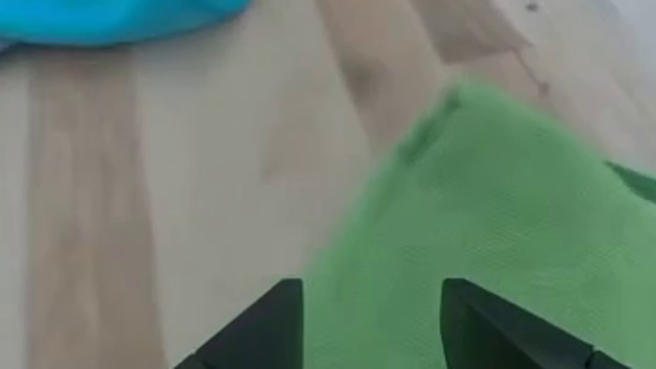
1. The surface at (44, 191) — depth?
A) 58 millimetres
B) 225 millimetres
C) 114 millimetres
D) 443 millimetres
B) 225 millimetres
2. How far off is the surface at (475, 28) from whoever took this picture?
A) 172 millimetres
B) 267 millimetres
C) 644 millimetres
D) 414 millimetres
B) 267 millimetres
3. Can you tell how far the surface at (415, 135) is from the camera?
A) 430 millimetres
B) 225 millimetres
B) 225 millimetres
4. From where the camera stands, is the surface at (437, 295) or the surface at (333, 177) closer?
A) the surface at (437, 295)
B) the surface at (333, 177)
A) the surface at (437, 295)
5. How far into the scene is the surface at (529, 251), counting from the camera?
A) 22 millimetres
B) 45 millimetres
C) 189 millimetres
D) 92 millimetres
C) 189 millimetres
6. the depth at the surface at (606, 175)?
A) 431 millimetres
B) 197 millimetres
B) 197 millimetres
7. Give me the direct distance from the surface at (437, 295) to the surface at (529, 251).
A) 112 millimetres
B) 60 millimetres
C) 33 millimetres
D) 207 millimetres
C) 33 millimetres
